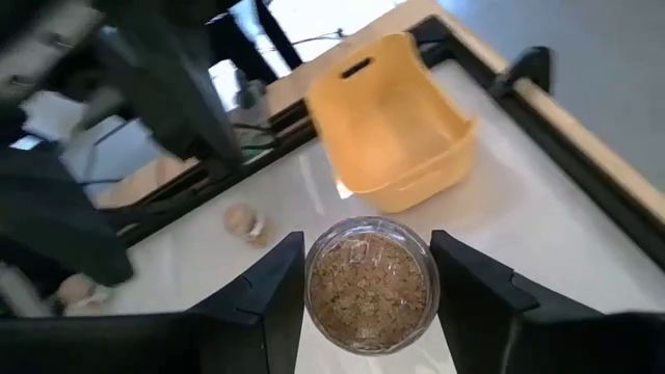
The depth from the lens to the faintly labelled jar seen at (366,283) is 9.1 cm.
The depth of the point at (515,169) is 34.8 cm.
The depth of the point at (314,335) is 35.5 cm.
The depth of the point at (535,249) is 30.4 cm.
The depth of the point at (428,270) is 9.2 cm.
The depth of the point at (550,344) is 5.2 cm.
